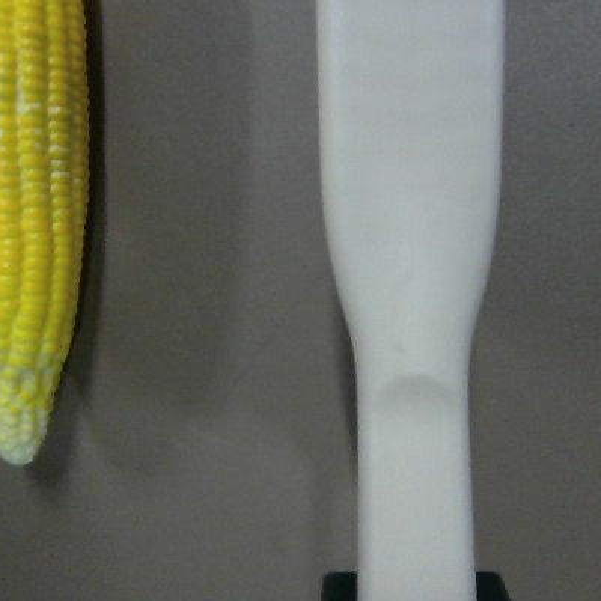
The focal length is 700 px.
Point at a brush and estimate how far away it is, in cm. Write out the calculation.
Pixel: (408, 179)
Edge pixels: (329, 241), (493, 241)
Apparent span = 493 - 329 = 164 px
True span ~ 3.0 cm
Distance = focal length * true span / apparent span = 700 * 3.0 / 164 = 12.8 cm
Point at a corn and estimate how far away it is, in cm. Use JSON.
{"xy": [3, 164], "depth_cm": 20.9}
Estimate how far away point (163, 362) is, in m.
0.239
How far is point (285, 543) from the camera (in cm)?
23.1
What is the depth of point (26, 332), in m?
0.216
